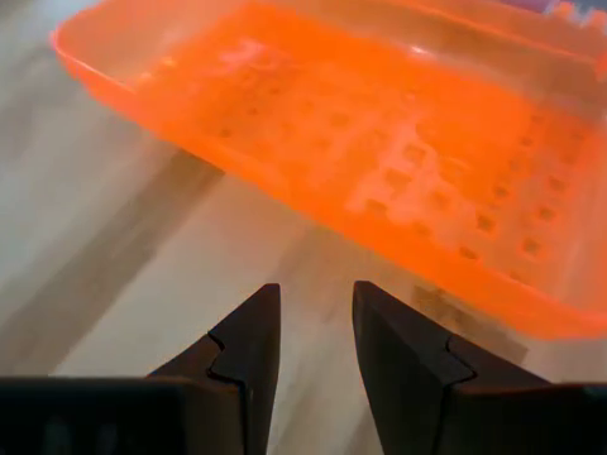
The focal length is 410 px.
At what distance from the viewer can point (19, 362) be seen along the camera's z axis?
0.475 feet

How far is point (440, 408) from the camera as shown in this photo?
6.1 centimetres

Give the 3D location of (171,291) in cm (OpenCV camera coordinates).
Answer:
(-5.2, 2.5, 15.7)

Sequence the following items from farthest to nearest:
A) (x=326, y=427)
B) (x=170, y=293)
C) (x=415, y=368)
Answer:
(x=170, y=293)
(x=326, y=427)
(x=415, y=368)

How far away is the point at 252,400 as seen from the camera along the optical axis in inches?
2.48

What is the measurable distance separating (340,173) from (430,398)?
4.78 inches

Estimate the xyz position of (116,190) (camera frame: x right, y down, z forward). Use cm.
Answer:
(-8.5, -1.7, 18.1)

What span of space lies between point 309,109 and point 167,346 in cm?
12.1

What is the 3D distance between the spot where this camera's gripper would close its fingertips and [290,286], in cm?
4.8

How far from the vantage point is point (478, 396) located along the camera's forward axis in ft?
0.173

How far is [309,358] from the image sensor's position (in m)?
0.143

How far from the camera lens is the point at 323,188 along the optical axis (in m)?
0.171

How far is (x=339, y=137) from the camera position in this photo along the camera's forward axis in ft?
0.606

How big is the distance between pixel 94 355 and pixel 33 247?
60 millimetres

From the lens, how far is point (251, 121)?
190 mm

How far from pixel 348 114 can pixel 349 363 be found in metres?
0.111

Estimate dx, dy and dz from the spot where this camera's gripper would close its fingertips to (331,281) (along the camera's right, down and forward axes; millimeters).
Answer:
(7, 0, 48)

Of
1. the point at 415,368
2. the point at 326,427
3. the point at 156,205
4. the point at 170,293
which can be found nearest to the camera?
the point at 415,368

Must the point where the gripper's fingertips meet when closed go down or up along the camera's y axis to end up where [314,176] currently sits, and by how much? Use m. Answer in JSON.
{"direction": "up", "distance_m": 0.042}

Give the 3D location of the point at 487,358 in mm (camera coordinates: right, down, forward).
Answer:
(29, 21, 67)

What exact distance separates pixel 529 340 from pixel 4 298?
19.9cm

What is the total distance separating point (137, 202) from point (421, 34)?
0.165m

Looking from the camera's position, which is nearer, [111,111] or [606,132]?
[606,132]

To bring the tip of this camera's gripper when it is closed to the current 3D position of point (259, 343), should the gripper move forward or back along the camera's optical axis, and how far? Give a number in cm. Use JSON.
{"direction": "back", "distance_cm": 3.9}

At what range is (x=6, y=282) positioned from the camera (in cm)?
16.1

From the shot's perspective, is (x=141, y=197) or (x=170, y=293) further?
(x=141, y=197)

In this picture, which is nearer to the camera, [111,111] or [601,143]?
[601,143]
